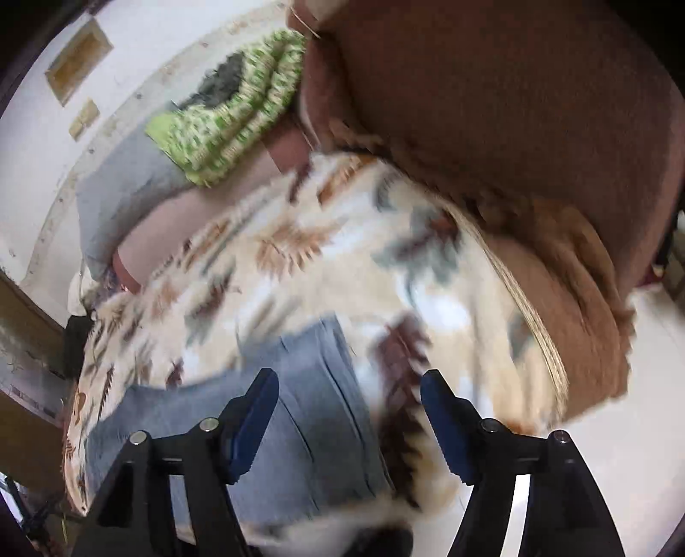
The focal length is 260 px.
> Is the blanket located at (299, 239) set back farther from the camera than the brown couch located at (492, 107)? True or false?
True
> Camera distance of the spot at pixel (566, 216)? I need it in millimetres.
181 mm
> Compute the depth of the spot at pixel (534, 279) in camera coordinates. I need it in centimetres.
21 cm
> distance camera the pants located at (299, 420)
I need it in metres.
0.22 m
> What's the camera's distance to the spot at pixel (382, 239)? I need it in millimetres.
332 mm
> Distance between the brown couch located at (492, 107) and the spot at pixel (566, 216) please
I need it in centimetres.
14 cm
